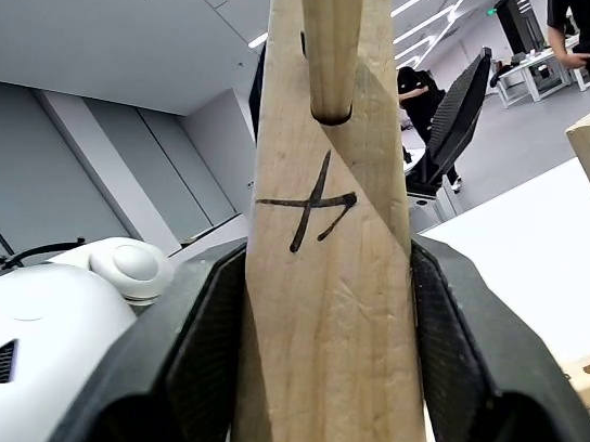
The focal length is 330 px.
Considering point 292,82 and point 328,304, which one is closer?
point 328,304

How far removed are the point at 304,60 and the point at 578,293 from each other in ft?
1.477

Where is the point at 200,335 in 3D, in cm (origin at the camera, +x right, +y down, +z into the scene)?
(-1.8, 2.1, 6.3)

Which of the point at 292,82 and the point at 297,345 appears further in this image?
the point at 292,82

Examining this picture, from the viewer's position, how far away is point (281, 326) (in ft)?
0.259

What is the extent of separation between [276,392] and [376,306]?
30 mm

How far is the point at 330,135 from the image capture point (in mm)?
93

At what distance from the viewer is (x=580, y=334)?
1.050 feet

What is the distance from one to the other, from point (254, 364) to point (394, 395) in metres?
0.032

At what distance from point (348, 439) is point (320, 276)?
0.036 m

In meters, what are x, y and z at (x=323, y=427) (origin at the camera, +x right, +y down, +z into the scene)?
(0.006, 0.045, 0.071)

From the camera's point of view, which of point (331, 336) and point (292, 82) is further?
point (292, 82)

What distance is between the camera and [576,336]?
32.1 centimetres

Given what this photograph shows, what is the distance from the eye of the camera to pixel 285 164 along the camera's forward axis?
93 mm

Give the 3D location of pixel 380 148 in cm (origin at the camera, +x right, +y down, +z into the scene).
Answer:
(2.4, -2.0, 9.1)

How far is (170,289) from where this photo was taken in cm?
6.9

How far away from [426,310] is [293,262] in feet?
0.110

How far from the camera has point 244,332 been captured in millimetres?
80

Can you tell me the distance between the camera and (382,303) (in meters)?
0.078

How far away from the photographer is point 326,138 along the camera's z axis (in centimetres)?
9.3

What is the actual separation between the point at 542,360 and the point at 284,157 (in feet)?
0.239
